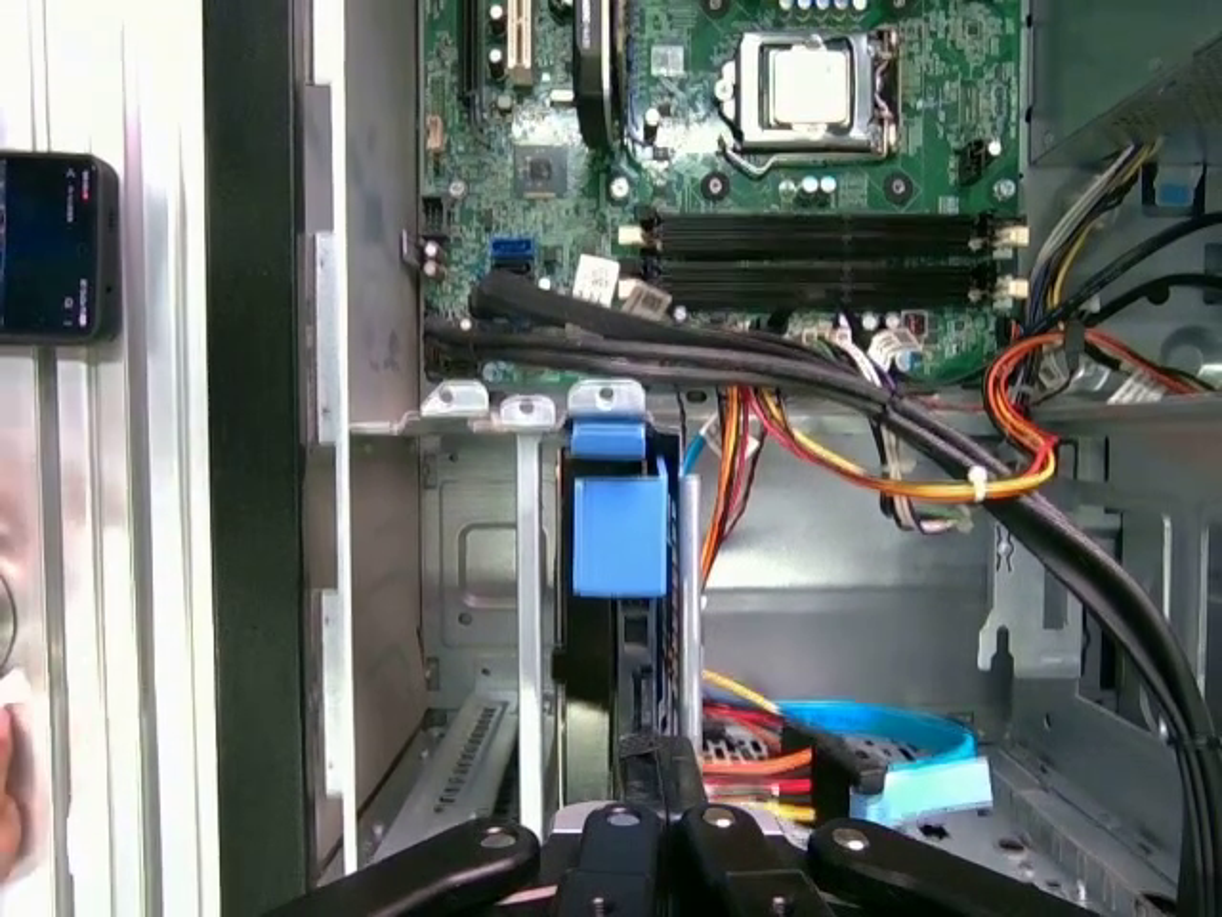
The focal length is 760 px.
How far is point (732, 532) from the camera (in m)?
0.327
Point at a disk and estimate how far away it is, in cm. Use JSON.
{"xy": [619, 537], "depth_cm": 17.0}
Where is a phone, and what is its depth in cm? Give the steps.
Location: (60, 249)
Edges: (61, 153), (61, 344)
Size in pixels = 344 - 153 = 191 px
Real size ≈ 7.9 cm
Depth = focal length · real size / size in pixels = 760 · 7.9 / 191 = 31.4 cm
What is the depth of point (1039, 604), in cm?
26.8
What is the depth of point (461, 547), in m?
0.325
